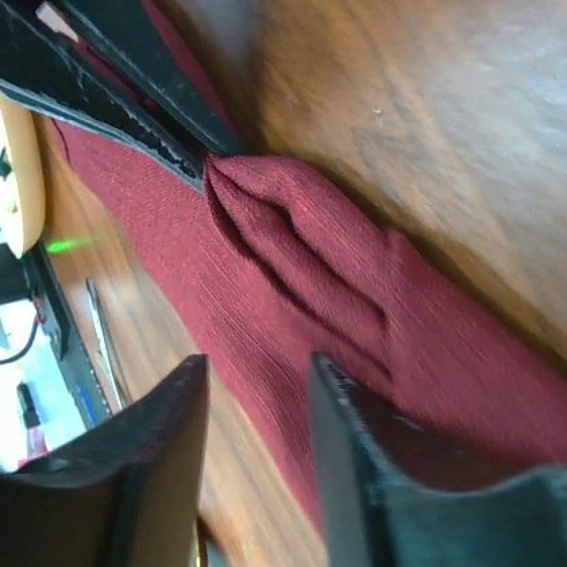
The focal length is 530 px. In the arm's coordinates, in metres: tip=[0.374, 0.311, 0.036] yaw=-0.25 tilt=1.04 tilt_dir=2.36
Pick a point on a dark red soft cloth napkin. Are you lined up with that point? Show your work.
Dark red soft cloth napkin: at (276, 273)
Spot straight below the gripper: (291, 353)
Gap right in the picture ~ -0.006 m
Gap up in the picture ~ 0.023 m
Picture right, in the arm's axes = (cos(yaw), sin(yaw)) = (cos(-0.25), sin(-0.25)) = (0.969, -0.247)
Picture up, in the arm's axes = (-sin(yaw), cos(yaw)) = (0.247, 0.969)
Move = gap right * picture right + gap up * picture up = -0.006 * (0.969, -0.247) + 0.023 * (0.247, 0.969) = (0.000, 0.024) m
Goal = tip + move = (0.374, 0.311) + (0.000, 0.024) = (0.374, 0.335) m
Distance to move = sqrt(0.000**2 + 0.024**2) = 0.024 m
Lined up (within 0.02 m)? 0.024 >= 0.02, so no
